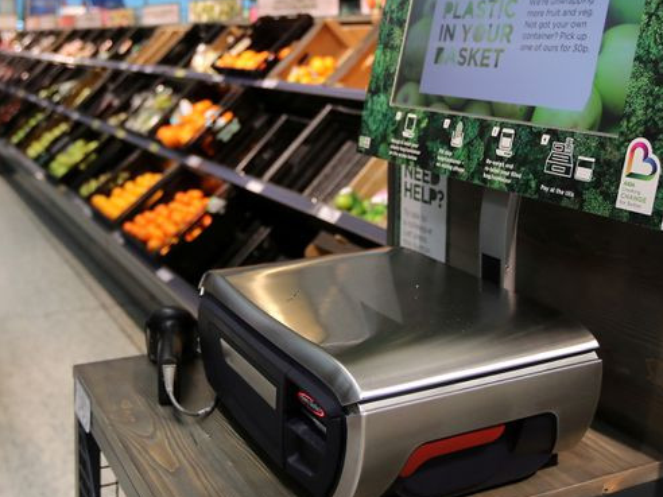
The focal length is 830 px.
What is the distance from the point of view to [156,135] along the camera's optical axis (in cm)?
507

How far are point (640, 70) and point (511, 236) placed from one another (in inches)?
15.7

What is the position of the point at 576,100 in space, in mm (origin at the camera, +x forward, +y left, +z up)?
(1051, -309, 188)

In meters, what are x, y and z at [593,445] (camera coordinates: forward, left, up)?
(1.23, -0.37, -0.28)

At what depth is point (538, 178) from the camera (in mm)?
1098

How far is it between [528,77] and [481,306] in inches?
12.8

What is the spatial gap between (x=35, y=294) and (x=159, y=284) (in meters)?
1.31

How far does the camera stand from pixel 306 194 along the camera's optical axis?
142 inches

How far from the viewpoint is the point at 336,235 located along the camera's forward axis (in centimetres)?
383

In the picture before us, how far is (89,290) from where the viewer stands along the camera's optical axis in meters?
5.06

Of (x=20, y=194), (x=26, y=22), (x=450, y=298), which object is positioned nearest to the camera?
(x=450, y=298)

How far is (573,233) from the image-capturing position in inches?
51.0

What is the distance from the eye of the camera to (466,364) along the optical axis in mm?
1020

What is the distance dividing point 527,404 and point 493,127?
0.38 meters

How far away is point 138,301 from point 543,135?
3954 mm

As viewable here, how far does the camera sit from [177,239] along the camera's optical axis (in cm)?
416

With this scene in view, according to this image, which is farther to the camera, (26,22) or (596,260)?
(26,22)

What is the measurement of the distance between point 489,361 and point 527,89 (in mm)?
369

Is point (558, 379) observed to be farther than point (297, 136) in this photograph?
No

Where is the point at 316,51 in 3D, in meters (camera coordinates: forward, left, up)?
(4.32, 0.08, 1.04)

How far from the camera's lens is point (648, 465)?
3.84 feet

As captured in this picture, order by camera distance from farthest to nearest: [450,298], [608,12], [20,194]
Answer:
[20,194] → [450,298] → [608,12]
